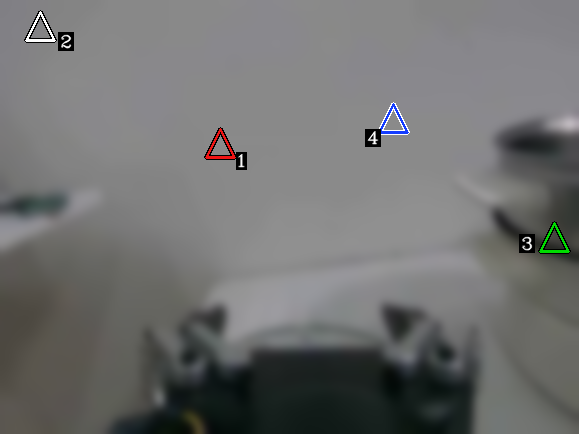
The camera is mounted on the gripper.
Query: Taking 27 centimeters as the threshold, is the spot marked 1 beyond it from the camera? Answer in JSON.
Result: {"result": true}
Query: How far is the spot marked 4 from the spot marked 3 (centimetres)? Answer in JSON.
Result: {"result_cm": 36}
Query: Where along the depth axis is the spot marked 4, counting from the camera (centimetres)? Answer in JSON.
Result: {"result_cm": 61}
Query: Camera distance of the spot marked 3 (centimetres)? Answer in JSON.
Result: {"result_cm": 29}
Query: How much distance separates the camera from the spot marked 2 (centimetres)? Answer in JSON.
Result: {"result_cm": 59}
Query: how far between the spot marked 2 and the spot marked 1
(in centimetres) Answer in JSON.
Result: {"result_cm": 33}
